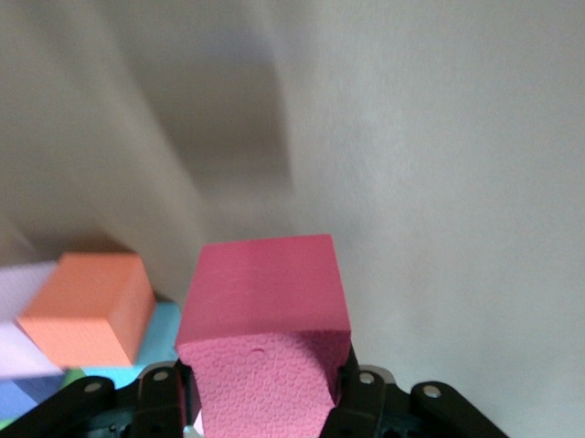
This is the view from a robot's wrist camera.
Q1. Depth of pixel column 555, row 218 from the viewer? [millimetres] Digits only.
A1. 257

Q2. From the camera, how far is pixel column 270, row 111? [millimetres] Digits only.
A2. 207

Q3. Depth of pixel column 143, row 359 from the viewer? [millimetres] Digits only.
A3. 273

Q4. Please report the distance between the lens and pixel column 127, row 155. [millimetres] Digits only.
A4. 224

Q5. depth of pixel column 539, row 231
[millimetres] Digits only.
A5. 265

Q6. In this image, is pixel column 402, row 189 over 200 mm away from the camera? Yes or no?
A6. Yes.

